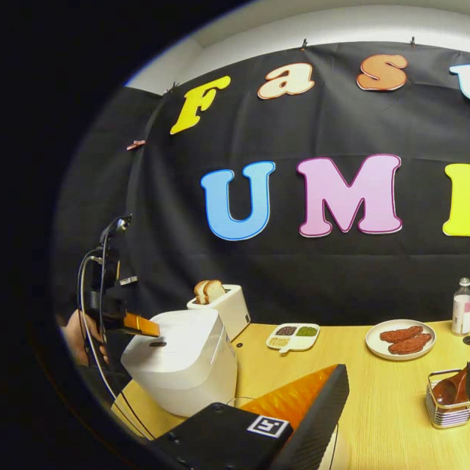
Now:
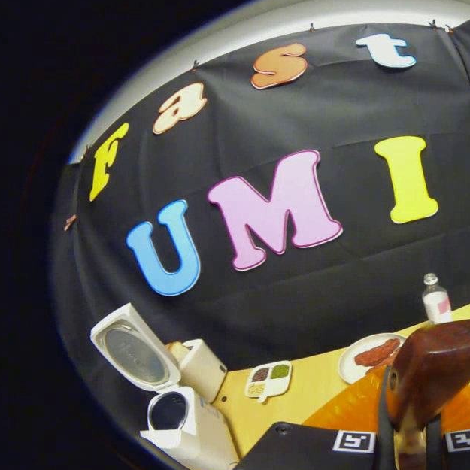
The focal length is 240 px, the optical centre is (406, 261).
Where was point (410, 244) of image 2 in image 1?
[451, 255]
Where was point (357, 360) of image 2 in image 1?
[382, 336]
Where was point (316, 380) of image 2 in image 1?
[341, 345]
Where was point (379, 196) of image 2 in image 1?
[438, 209]
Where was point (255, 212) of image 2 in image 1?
[335, 192]
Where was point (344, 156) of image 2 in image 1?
[419, 168]
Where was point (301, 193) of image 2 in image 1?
[377, 188]
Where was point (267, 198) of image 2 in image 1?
[349, 183]
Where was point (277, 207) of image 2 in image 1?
[354, 193]
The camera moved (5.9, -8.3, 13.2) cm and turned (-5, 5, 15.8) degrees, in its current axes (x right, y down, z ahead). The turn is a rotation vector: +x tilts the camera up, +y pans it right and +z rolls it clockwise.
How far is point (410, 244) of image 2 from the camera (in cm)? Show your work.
In image 1: (451, 255)
Lens distortion: small
With the camera's turn undone = (451, 255) rotated by (5, -5, -15.8) degrees = (424, 225)
Parallax in y = 225 − 244 = -19 px
Pixels from centre = 225 − 261 = -36 px
Depth = (focal length × move down − pixels from centre × move ahead) ÷ parallax = (240 × (-8.3) − (-36) × 13.2) ÷ (-19) = (-1992 − (-475.2)) ÷ (-19) = -1516.8 ÷ (-19) = 79.8 cm
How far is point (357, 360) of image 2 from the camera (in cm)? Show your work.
In image 1: (382, 336)
Lens distortion: too large to triangulate
Depth by eye ≈ 58.1 cm
